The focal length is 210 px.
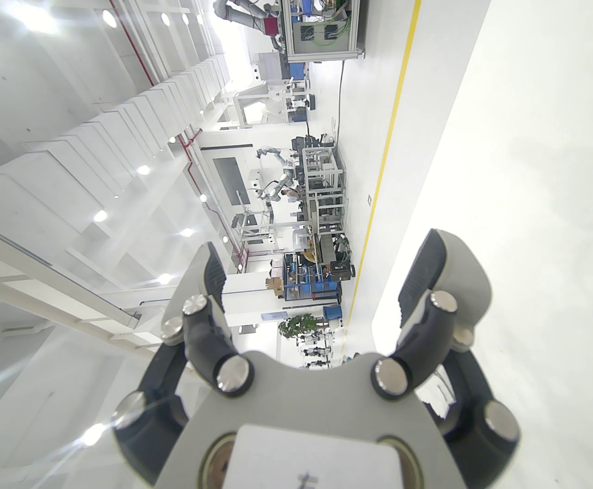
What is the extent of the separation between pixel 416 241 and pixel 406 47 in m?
1.922

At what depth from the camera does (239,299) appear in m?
5.787

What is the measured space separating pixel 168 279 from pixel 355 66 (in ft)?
21.413

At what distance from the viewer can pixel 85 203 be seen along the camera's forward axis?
3670mm

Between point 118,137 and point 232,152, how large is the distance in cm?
302.8

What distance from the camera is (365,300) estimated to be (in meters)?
3.420

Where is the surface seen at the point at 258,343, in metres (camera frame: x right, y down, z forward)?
(-2.000, 4.113, 7.337)

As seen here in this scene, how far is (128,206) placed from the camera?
440.7cm

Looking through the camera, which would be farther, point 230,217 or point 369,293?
point 230,217

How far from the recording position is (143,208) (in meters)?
4.372

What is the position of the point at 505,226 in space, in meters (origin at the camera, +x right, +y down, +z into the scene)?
(0.220, -0.002, 0.238)

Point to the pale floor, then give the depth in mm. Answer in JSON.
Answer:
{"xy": [532, 184], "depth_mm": 206}

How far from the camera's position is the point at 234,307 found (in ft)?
18.520

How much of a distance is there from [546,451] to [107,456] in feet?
21.966

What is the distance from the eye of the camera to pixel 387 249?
7.764 ft

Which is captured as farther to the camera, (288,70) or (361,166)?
(288,70)

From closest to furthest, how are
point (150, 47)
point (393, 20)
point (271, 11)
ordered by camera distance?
point (393, 20)
point (271, 11)
point (150, 47)

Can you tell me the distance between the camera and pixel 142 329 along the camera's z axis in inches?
190.41
